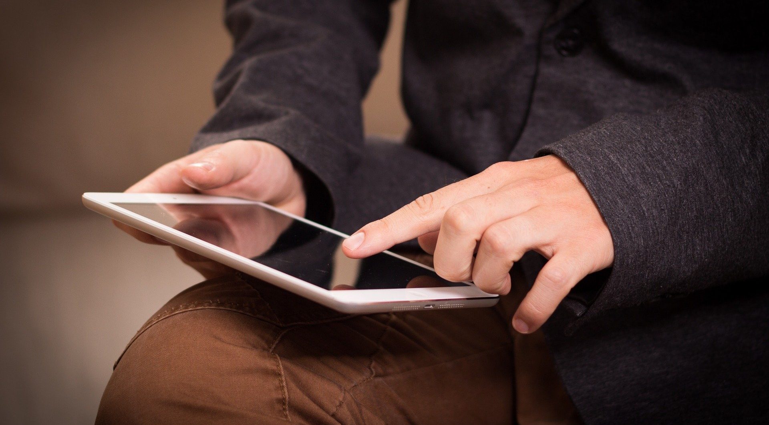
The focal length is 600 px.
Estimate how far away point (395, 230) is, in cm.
29.8
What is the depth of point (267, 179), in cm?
41.6
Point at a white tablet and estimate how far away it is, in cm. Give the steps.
Location: (289, 251)
Edges: (83, 195), (492, 303)
Apparent size = √((492 − 83)² + (303 − 195)²) = 423 px
Physical size ≈ 22.5 cm
Depth = focal length × physical size / apparent size = 600 × 22.5 / 423 = 31.9 cm
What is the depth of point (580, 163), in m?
0.297
